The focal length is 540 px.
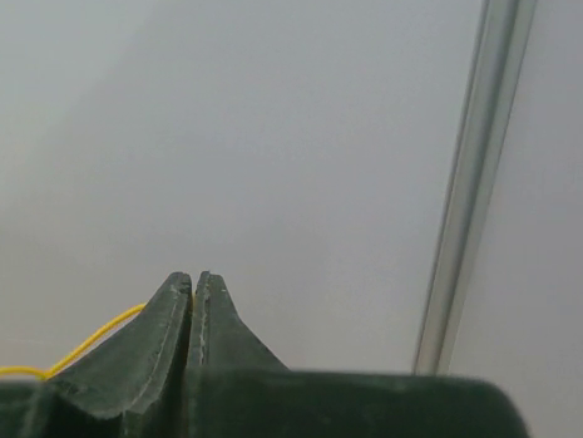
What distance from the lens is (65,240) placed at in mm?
582

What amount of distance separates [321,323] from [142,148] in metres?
0.278

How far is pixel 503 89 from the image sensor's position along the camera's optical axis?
482 mm

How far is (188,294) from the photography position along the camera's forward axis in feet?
0.402

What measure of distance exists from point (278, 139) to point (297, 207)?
0.244ft

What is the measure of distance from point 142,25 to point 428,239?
34.7cm

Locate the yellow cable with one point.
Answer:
(92, 340)

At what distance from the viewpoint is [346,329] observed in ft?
2.042

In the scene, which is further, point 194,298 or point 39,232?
point 39,232

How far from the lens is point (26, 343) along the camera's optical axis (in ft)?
2.146

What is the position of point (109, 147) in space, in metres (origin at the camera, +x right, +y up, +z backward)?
(-0.186, 0.073, -0.530)

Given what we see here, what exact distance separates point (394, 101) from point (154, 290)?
330mm

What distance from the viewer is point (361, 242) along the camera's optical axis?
22.46 inches

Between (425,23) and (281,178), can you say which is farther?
(281,178)

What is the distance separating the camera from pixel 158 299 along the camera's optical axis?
114 millimetres

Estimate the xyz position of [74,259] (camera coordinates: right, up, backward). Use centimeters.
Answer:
(-25.1, -4.7, -59.4)

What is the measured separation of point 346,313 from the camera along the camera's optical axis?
2.010ft

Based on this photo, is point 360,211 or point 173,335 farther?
point 360,211
